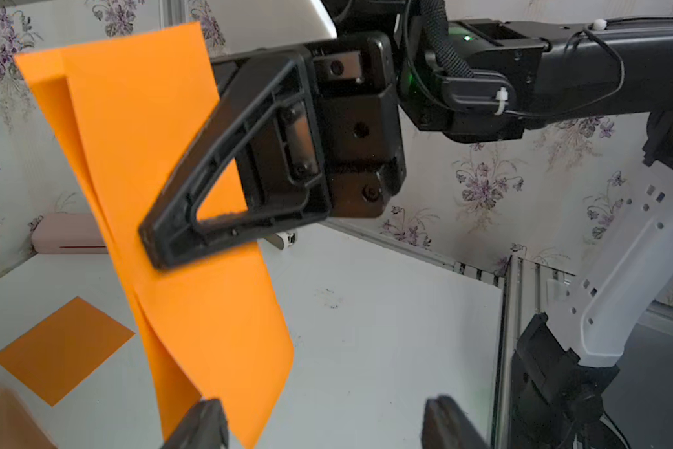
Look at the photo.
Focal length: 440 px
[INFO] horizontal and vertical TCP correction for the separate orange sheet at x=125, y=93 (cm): left 5, then up 5
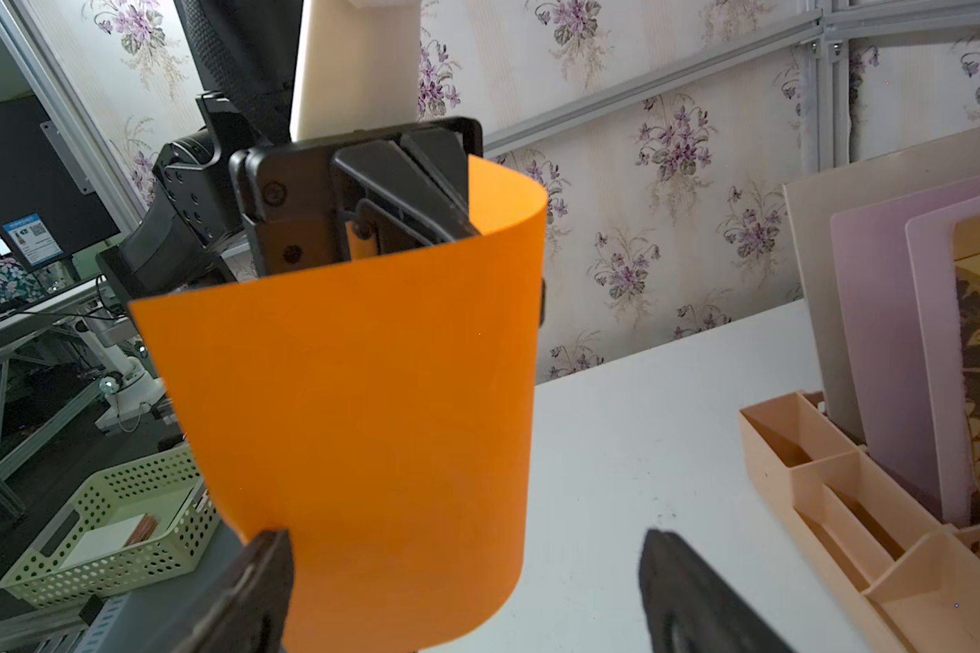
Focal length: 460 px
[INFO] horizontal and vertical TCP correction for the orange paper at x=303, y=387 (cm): left 3, then up 3
